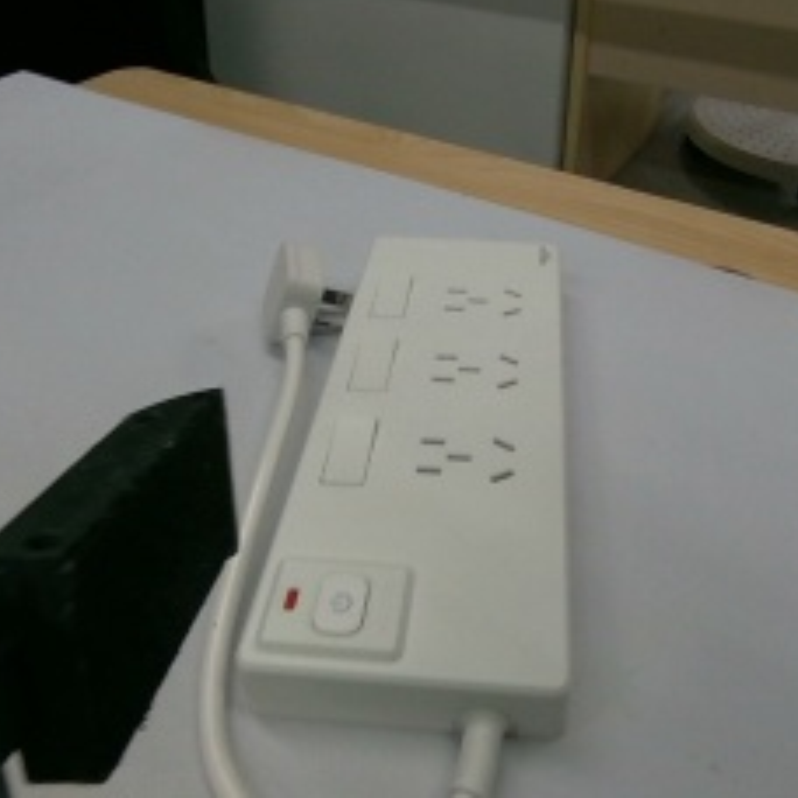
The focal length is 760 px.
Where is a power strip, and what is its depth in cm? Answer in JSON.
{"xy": [407, 621], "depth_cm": 20.1}
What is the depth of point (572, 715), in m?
0.206
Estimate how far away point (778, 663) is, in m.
0.218
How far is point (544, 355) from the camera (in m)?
0.285
